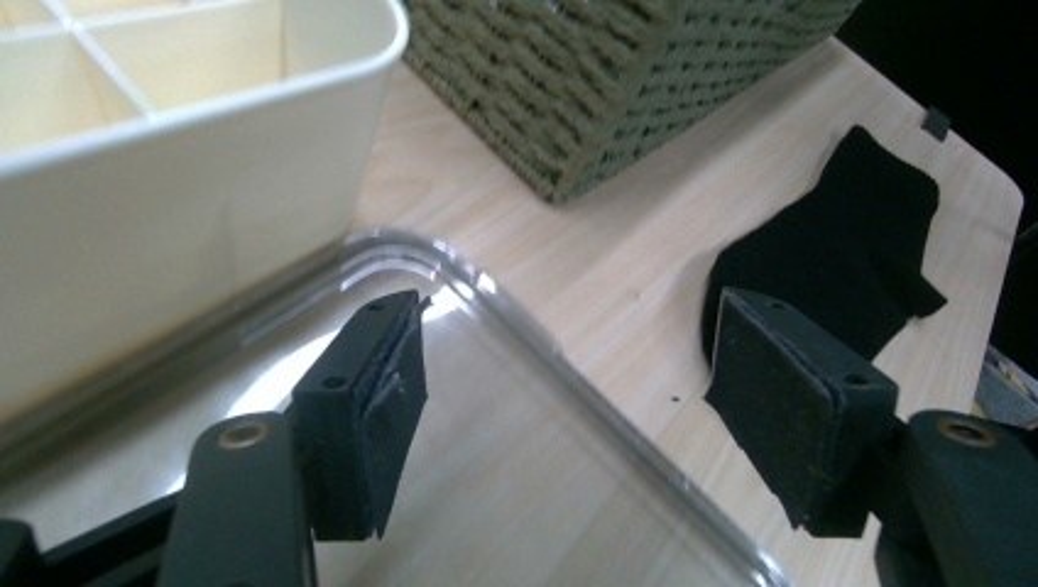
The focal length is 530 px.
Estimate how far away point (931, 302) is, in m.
0.268
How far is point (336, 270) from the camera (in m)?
0.175
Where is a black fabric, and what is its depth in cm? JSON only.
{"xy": [831, 258], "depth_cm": 26.8}
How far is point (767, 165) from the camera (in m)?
0.304
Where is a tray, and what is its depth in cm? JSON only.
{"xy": [547, 500], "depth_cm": 16.0}
